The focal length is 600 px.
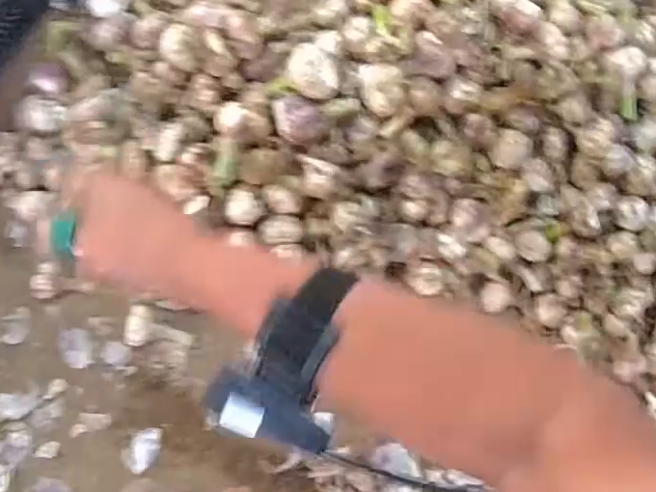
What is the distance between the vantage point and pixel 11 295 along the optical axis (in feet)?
2.62

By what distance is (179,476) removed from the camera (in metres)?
0.69

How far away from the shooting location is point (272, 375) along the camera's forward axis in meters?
0.29

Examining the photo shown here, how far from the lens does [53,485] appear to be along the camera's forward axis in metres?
0.66

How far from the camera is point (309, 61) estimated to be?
66.2 cm

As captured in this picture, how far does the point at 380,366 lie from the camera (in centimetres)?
26.7

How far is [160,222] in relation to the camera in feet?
0.99

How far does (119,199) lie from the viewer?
1.033ft

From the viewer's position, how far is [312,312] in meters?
0.28
